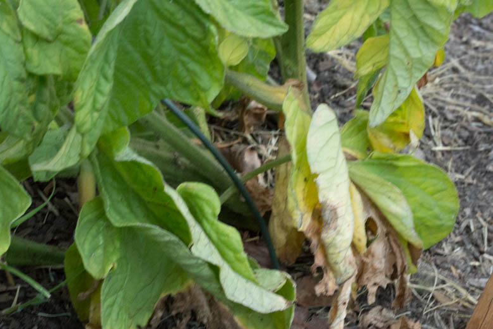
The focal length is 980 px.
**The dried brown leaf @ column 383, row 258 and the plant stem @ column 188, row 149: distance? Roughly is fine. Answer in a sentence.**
Measured point to point, the dried brown leaf @ column 383, row 258 and the plant stem @ column 188, row 149 are 16cm apart.

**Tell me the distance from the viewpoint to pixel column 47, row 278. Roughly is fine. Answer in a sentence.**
Pixel column 47, row 278 has a depth from the camera of 71cm.

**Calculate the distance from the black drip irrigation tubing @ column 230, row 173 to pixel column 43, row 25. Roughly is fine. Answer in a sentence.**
The estimated distance from pixel column 43, row 25 to the black drip irrigation tubing @ column 230, row 173 is 22cm.

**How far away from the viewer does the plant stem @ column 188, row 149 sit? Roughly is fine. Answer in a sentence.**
The distance from the camera to the plant stem @ column 188, row 149 is 71cm.

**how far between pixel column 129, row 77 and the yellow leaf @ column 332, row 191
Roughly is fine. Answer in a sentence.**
The distance of pixel column 129, row 77 from the yellow leaf @ column 332, row 191 is about 14cm.

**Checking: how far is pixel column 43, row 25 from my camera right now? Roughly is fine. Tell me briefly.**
Pixel column 43, row 25 appears at a camera distance of 52cm.

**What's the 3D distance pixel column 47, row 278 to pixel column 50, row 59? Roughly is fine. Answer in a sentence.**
Pixel column 47, row 278 and pixel column 50, row 59 sit about 23cm from each other.

